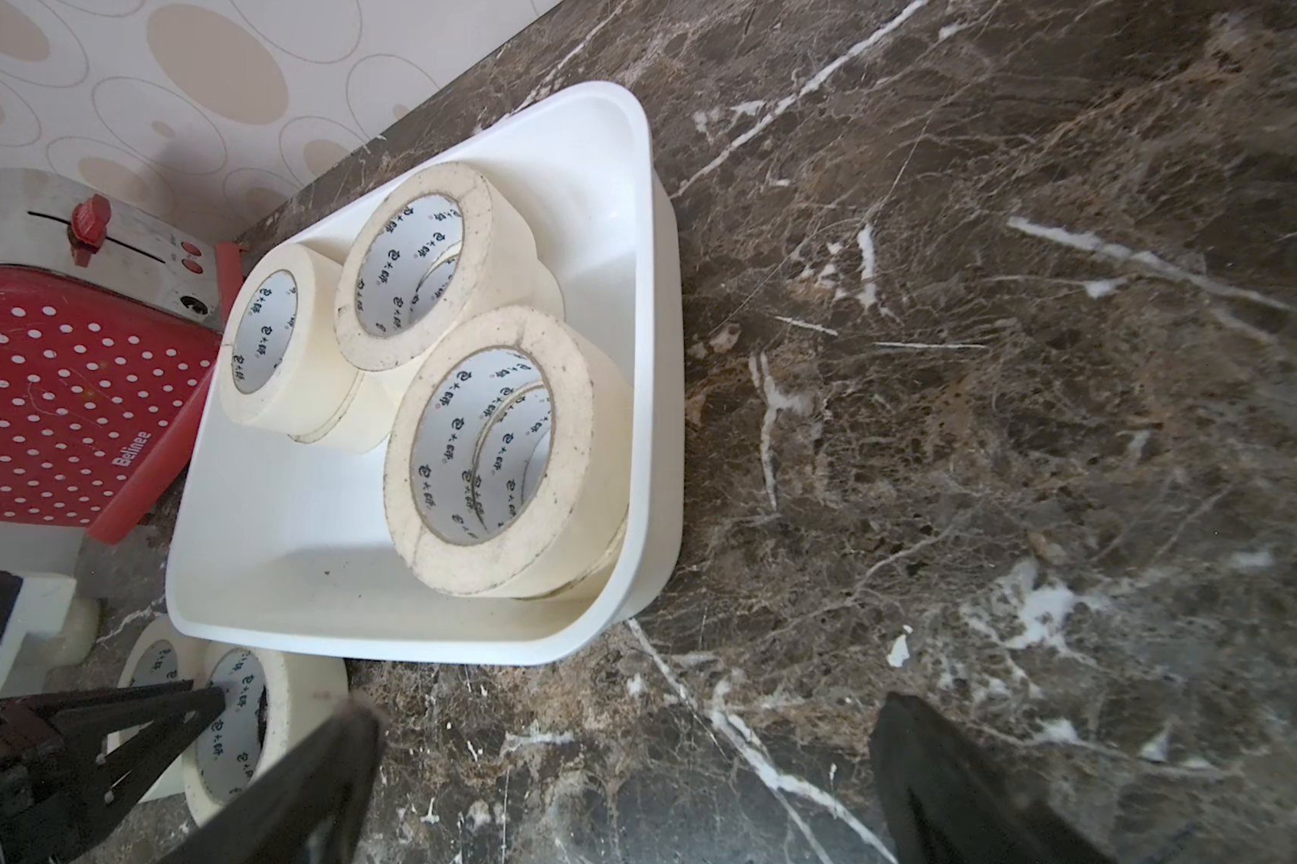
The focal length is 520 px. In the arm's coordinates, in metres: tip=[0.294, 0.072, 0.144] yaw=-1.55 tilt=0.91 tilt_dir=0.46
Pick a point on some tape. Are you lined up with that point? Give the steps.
Tape: pixel (412, 283)
Going straight down, the gripper lands at: (793, 672)
Offset right in the image ≈ -0.204 m
Offset up in the image ≈ 0.203 m
Image right, in the arm's axes = (cos(yaw), sin(yaw)) = (cos(-1.55), sin(-1.55)) = (0.021, -1.000)
Image up, in the arm's axes = (-sin(yaw), cos(yaw)) = (1.000, 0.021)
Move = offset right × image right + offset up × image up = -0.204 × (0.021, -1.000) + 0.203 × (1.000, 0.021) = (0.199, 0.208) m
Target = tip + move = (0.294, 0.072) + (0.199, 0.208) = (0.493, 0.280) m
Distance to move = √(0.199² + 0.208²) = 0.288 m
Lined up (within 0.02 m)? 0.288 ≥ 0.02, so no
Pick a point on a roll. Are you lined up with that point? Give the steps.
Roll: pixel (514, 423)
Going straight down, the gripper lands at: (793, 672)
Offset right in the image ≈ -0.121 m
Offset up in the image ≈ 0.106 m
Image right, in the arm's axes = (cos(yaw), sin(yaw)) = (cos(-1.55), sin(-1.55)) = (0.021, -1.000)
Image up, in the arm's axes = (-sin(yaw), cos(yaw)) = (1.000, 0.021)
Move = offset right × image right + offset up × image up = -0.121 × (0.021, -1.000) + 0.106 × (1.000, 0.021) = (0.103, 0.123) m
Target = tip + move = (0.294, 0.072) + (0.103, 0.123) = (0.397, 0.195) m
Distance to move = √(0.103² + 0.123²) = 0.160 m
Lined up (within 0.02 m)? 0.160 ≥ 0.02, so no
